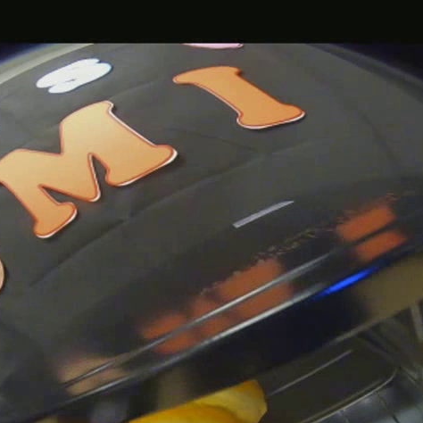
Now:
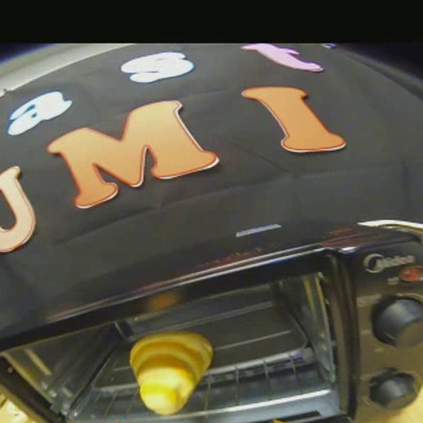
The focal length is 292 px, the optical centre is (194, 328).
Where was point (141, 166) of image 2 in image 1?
[92, 177]
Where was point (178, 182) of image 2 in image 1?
[139, 186]
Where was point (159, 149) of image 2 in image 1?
[105, 154]
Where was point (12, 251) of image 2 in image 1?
out of view
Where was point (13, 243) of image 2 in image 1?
out of view
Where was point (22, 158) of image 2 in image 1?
out of view
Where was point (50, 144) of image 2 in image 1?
out of view
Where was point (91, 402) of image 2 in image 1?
out of view
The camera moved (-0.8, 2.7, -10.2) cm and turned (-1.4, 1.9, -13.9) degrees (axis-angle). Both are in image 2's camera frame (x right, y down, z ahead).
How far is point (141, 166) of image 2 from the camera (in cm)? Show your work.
Same point in image 1: (92, 177)
Lens distortion: too large to triangulate
Depth ≈ 75.0 cm
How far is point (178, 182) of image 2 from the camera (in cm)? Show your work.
Same point in image 1: (139, 186)
Lens distortion: too large to triangulate
Depth ≈ 77.3 cm
